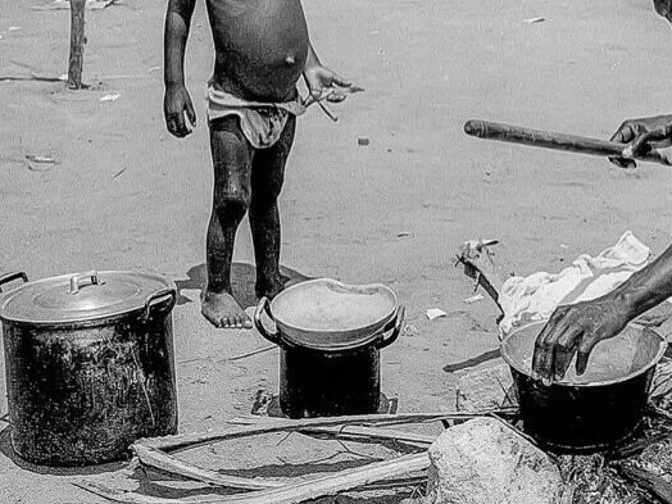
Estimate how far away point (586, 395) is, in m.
2.328
